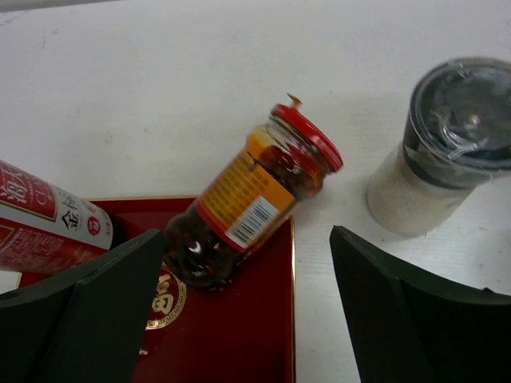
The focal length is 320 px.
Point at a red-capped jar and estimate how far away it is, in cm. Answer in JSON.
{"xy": [284, 161], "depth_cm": 19.5}
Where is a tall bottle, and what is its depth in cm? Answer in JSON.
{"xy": [53, 230], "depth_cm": 19.7}
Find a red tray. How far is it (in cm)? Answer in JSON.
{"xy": [231, 335], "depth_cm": 24.6}
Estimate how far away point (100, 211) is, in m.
0.255
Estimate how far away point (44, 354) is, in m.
0.067
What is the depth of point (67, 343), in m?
0.075
